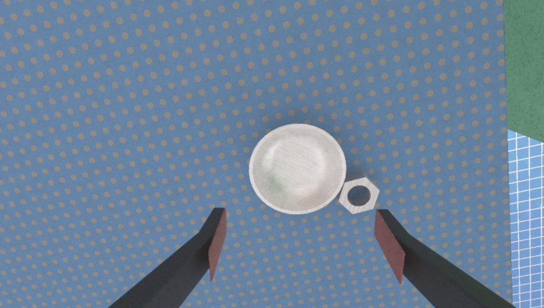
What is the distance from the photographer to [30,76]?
28.6 centimetres

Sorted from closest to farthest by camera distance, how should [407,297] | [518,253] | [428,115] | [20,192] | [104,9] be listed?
[104,9]
[428,115]
[20,192]
[407,297]
[518,253]

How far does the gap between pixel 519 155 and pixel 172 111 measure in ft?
4.153

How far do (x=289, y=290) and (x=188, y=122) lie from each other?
0.660 feet

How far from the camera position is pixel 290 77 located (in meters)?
0.282

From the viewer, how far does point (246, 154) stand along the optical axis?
30.5cm

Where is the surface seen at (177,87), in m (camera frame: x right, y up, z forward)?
(-0.081, 0.057, 0.287)

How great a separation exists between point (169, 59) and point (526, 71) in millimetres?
776

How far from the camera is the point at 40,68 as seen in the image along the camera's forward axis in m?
0.284

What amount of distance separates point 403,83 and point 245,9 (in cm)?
14.4

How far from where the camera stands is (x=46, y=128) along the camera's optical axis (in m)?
0.300

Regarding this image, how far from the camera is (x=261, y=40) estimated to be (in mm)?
273

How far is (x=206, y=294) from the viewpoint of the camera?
0.355 metres

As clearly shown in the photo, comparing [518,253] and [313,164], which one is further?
[518,253]

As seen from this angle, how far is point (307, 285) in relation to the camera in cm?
34.9

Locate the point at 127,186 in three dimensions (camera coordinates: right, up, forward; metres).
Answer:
(-0.135, -0.030, 0.317)

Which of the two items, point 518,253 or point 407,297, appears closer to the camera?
point 407,297
